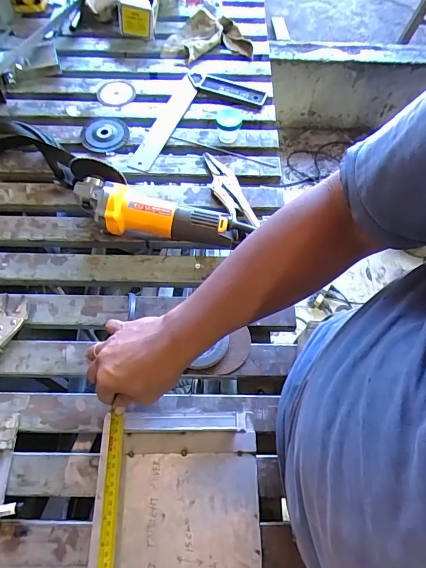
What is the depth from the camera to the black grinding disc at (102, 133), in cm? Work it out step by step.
Edge pixels: (81, 135), (129, 135)
Real size across the line of sight ≈ 9.7 cm
Apparent size = 129 − 81 = 48 px
Focal length ≈ 380 px
Depth = focal length × real size / apparent size = 380 × 9.7 / 48 = 76.8 cm
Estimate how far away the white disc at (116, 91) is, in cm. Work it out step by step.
Edge pixels: (96, 94), (136, 94)
Real size across the line of sight ≈ 8.6 cm
Apparent size = 136 − 96 = 40 px
Depth = focal length × real size / apparent size = 380 × 8.6 / 40 = 81.7 cm
